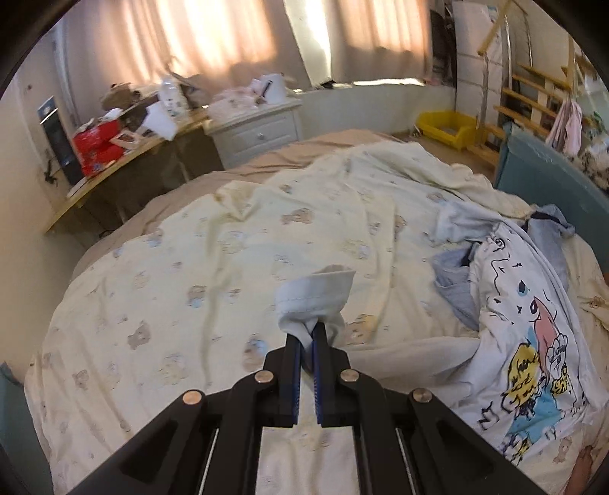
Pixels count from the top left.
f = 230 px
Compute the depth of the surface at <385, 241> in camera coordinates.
0.432 metres

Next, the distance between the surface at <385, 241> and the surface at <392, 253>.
0.030 metres

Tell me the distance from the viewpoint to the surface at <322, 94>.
1.229 metres

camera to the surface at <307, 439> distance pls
0.239 metres

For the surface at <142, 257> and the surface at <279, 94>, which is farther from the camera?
The surface at <279, 94>

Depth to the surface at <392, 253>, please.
0.413 metres

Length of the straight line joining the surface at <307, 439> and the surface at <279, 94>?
1.410 metres

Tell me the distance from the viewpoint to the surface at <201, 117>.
0.936 metres

